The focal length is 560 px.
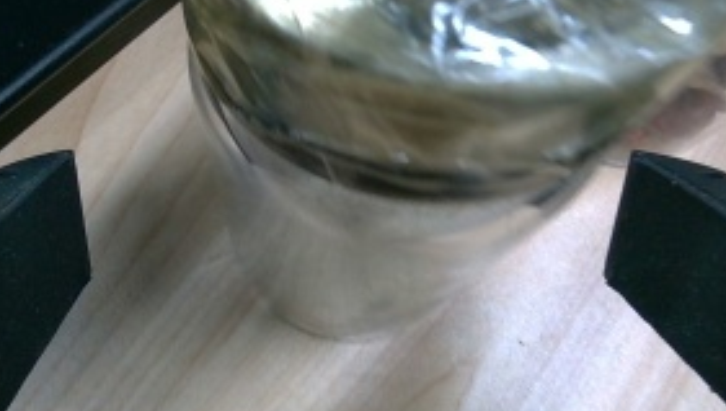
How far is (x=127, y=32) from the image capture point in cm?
15.6

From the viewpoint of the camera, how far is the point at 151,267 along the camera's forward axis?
0.453 feet

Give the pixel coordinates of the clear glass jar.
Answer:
(450,81)

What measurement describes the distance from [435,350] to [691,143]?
0.096 metres

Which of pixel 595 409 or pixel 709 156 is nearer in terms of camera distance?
pixel 595 409

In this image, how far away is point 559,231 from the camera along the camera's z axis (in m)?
0.155

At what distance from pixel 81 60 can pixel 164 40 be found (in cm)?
2.6

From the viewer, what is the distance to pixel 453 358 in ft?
0.459

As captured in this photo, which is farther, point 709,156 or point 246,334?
point 709,156

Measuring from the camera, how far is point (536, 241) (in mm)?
153

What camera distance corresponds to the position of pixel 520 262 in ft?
0.494

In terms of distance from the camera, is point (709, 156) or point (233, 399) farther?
point (709, 156)

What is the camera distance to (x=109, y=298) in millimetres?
134

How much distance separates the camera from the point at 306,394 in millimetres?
133

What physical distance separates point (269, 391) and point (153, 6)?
113 mm

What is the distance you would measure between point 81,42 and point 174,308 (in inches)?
2.92

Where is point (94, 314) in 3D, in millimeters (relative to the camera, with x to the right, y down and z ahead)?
(-66, 27, 132)

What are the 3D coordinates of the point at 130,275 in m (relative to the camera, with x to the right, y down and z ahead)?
(-0.059, 0.018, 0.137)
